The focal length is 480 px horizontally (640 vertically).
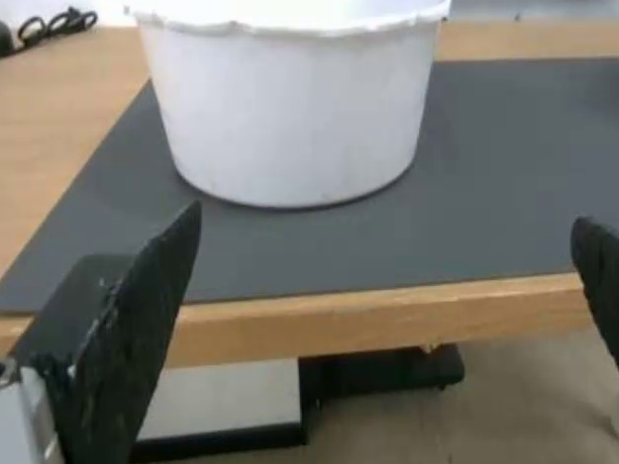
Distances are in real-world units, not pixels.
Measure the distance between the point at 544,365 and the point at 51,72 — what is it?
51.70 inches

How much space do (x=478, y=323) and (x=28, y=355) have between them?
25.2 centimetres

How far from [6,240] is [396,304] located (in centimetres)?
25.4

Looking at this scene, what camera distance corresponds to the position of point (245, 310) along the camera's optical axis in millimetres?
273

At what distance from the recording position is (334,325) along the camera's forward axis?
0.278 meters

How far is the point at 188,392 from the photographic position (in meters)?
1.141

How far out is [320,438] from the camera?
1203mm

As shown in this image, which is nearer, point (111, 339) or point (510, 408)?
point (111, 339)

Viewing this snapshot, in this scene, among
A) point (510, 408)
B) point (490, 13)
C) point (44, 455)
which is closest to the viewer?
point (44, 455)

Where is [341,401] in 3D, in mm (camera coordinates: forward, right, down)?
(1290, 88, 341)

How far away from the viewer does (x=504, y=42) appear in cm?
71.6

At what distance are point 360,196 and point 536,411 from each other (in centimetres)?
110.6

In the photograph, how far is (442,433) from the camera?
1189 mm

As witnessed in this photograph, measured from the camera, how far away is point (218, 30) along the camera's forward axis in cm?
27.9

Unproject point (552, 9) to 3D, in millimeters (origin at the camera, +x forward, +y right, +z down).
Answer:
(3019, 1590, -1095)

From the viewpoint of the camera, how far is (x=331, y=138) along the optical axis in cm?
31.5

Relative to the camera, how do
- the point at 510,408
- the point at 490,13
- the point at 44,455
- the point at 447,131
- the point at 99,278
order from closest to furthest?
the point at 44,455 → the point at 99,278 → the point at 447,131 → the point at 510,408 → the point at 490,13

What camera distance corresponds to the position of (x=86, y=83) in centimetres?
58.3

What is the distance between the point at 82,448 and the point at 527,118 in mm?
478

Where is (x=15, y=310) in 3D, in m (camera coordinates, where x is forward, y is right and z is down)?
(0.267, -0.156, 0.031)

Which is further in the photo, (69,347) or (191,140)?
(191,140)

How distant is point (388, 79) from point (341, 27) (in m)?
0.052

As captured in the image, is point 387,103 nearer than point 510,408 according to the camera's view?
Yes
